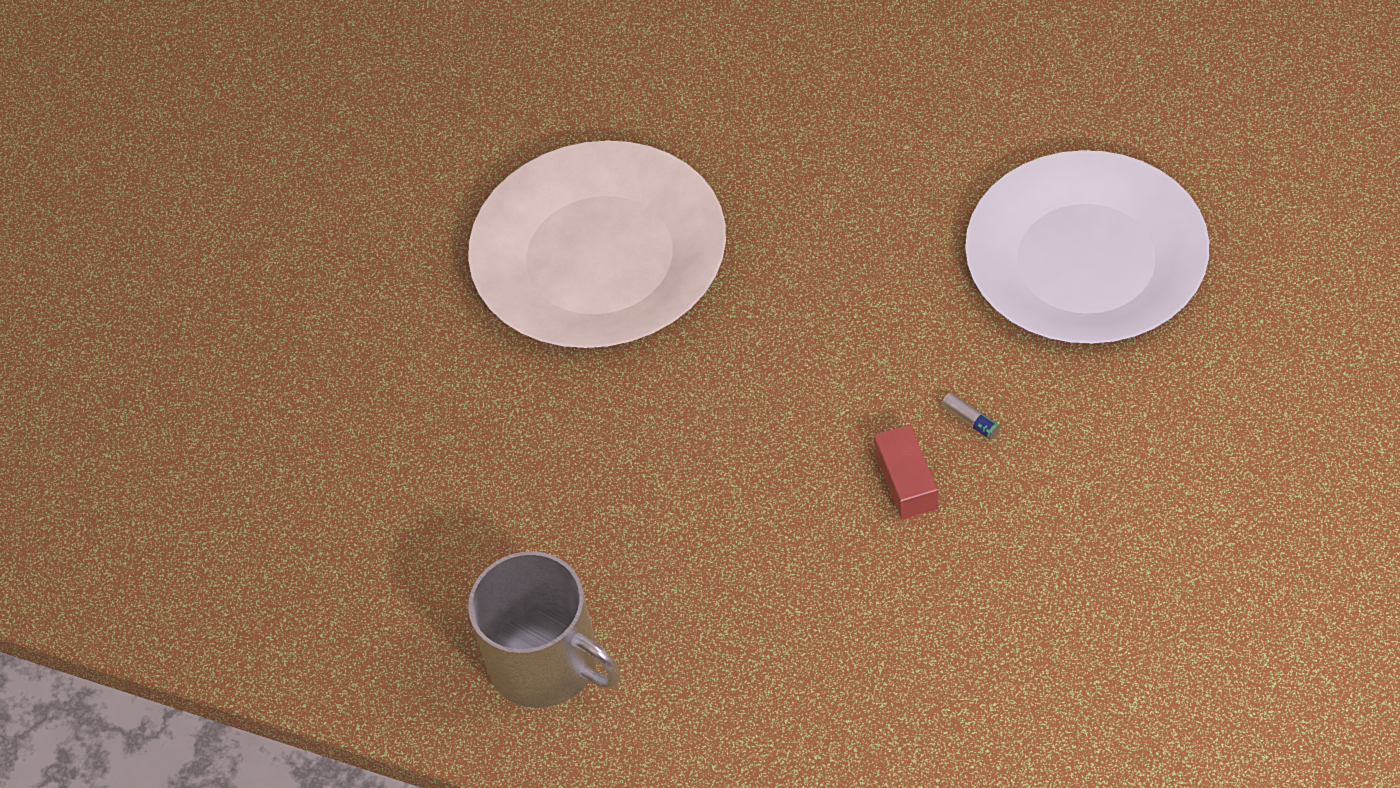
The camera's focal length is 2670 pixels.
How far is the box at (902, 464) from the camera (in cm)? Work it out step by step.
Actual size ~ 7.1 cm
Edge pixels: (889, 430), (922, 512)
Size in the image = sqrt((922 - 889)**2 + (512 - 430)**2) = 88 px
Depth = focal length * actual size / size in the image = 2670 * 7.1 / 88 = 215.4 cm
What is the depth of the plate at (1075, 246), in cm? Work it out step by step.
Actual size ~ 19.8 cm
Edge pixels: (966, 246), (1208, 246)
Size in the image = 1208 - 966 = 242 px
Depth = focal length * actual size / size in the image = 2670 * 19.8 / 242 = 218.5 cm
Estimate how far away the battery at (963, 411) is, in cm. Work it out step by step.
Actual size ~ 5.2 cm
Edge pixels: (944, 398), (997, 433)
Size in the image = sqrt((997 - 944)**2 + (433 - 398)**2) = 64 px
Depth = focal length * actual size / size in the image = 2670 * 5.2 / 64 = 216.9 cm
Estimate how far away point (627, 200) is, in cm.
230.3
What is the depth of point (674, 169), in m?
2.298
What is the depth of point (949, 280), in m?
2.229
